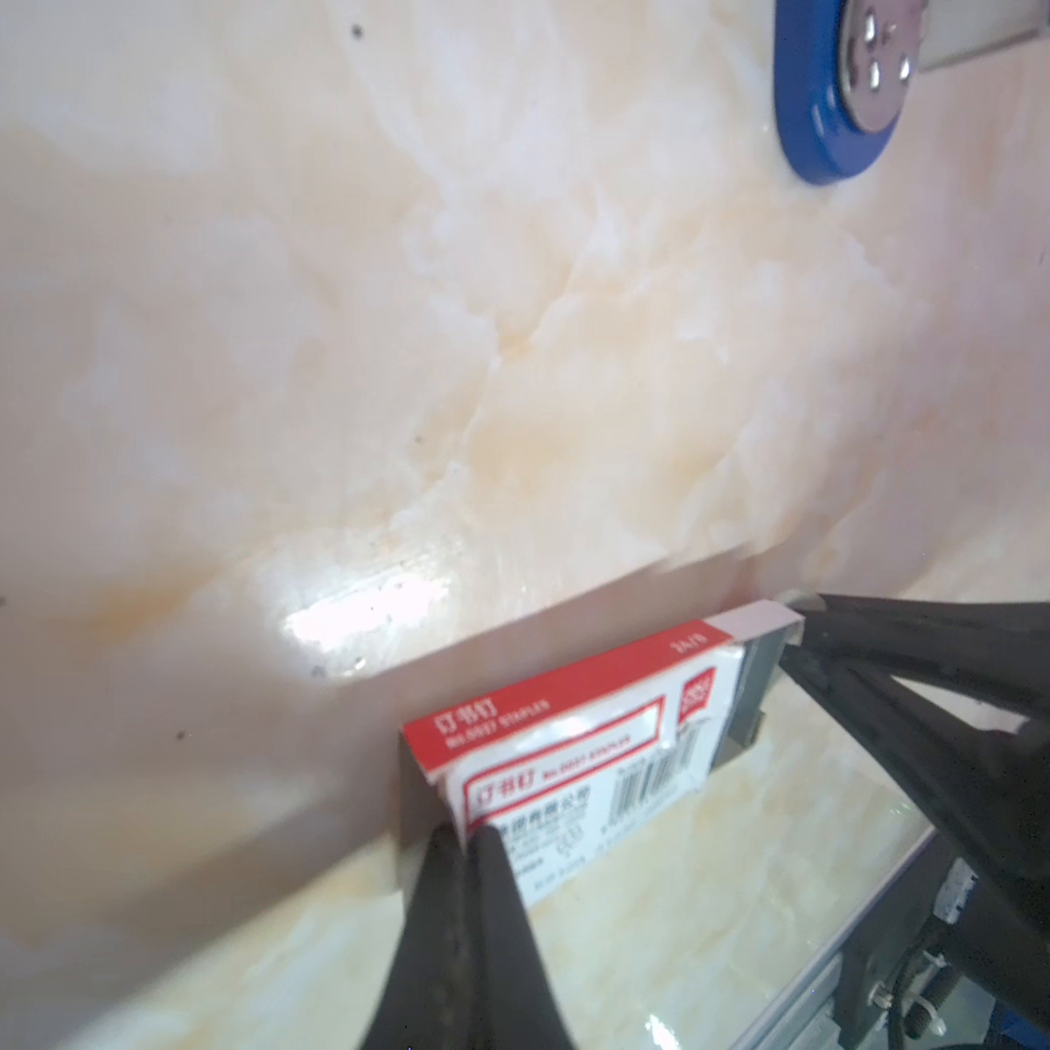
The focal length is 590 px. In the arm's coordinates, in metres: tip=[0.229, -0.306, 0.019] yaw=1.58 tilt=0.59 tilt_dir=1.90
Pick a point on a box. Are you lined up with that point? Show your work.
Box: pixel (567, 756)
Spot straight below the gripper: (416, 807)
Offset right in the picture ≈ 0.020 m
Offset up in the picture ≈ 0.012 m
Picture right, in the arm's axes = (cos(yaw), sin(yaw)) = (cos(1.58), sin(1.58)) = (-0.009, 1.000)
Picture up, in the arm's axes = (-sin(yaw), cos(yaw)) = (-1.000, -0.009)
Move = offset right · picture right + offset up · picture up = 0.020 · (-0.009, 1.000) + 0.012 · (-1.000, -0.009) = (-0.012, 0.020) m
New position = tip + move = (0.229, -0.306) + (-0.012, 0.020) = (0.217, -0.286) m
Length of the move = √((-0.012)² + 0.020²) = 0.023 m
Lined up (within 0.02 m)? 0.023 ≥ 0.02, so no
